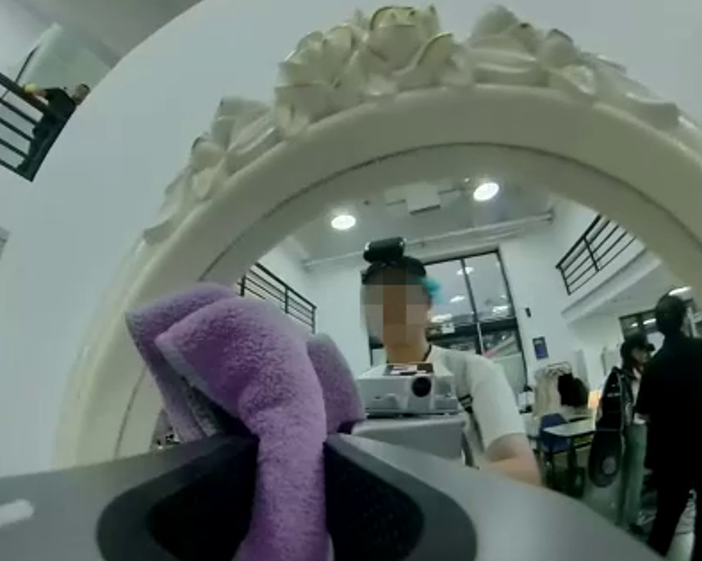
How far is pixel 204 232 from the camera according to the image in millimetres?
145

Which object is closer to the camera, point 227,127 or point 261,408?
point 261,408

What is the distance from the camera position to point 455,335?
5.683 m

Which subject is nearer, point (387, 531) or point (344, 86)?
point (387, 531)

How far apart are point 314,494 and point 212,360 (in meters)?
0.066

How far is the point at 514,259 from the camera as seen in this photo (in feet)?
19.361

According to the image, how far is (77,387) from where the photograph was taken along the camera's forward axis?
11.9 centimetres

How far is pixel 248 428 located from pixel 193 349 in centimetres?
3.9

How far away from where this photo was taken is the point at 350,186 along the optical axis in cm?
16.3

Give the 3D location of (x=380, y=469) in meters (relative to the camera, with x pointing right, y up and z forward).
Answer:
(0.011, -0.055, 0.070)

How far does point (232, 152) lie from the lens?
0.456 ft

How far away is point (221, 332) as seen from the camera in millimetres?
97

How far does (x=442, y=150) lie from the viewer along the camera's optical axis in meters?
0.146

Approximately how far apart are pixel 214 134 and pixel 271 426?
163mm

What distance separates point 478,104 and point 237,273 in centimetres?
17.9

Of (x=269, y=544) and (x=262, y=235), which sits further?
(x=262, y=235)

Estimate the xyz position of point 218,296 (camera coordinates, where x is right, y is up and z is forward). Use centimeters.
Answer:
(-5.8, -0.6, 10.8)

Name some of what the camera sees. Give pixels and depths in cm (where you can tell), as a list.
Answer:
- mirror (526, 305)
- purple cloth (239, 373): 9.4 cm
